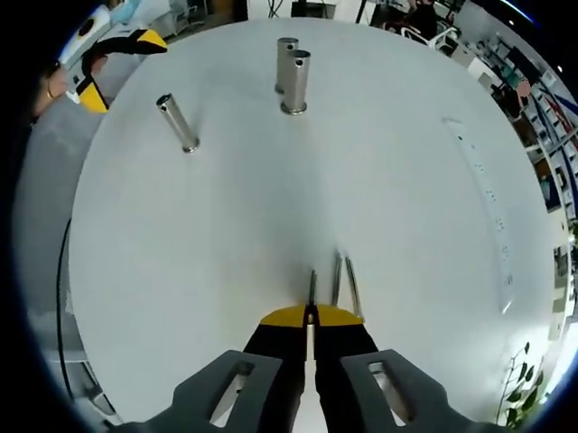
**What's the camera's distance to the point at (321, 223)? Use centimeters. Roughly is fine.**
About 14 centimeters from the camera.

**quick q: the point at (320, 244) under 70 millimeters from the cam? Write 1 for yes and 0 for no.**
0

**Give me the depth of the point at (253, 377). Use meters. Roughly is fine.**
Somewhere near 0.04 meters.

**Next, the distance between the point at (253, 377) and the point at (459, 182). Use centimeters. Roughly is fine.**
I'd say 25 centimeters.

